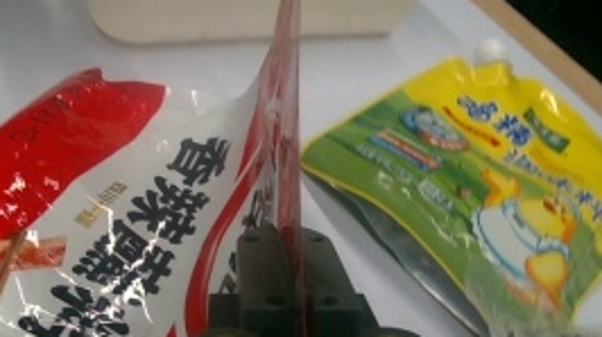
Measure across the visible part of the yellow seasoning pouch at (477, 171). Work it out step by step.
Physical size ≈ 14.5 cm
Edges: (386, 95), (601, 275)
Size in pixels = √((601 − 386)² + (275 − 95)²) = 280 px
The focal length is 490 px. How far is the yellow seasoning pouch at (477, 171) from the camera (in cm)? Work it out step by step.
Depth = focal length × physical size / size in pixels = 490 × 14.5 / 280 = 25.4 cm
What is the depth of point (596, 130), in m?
0.343
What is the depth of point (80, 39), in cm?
26.5
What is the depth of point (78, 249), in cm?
16.4
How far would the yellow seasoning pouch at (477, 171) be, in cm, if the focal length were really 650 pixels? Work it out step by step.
Depth = focal length × physical size / size in pixels = 650 × 14.5 / 280 = 33.7 cm
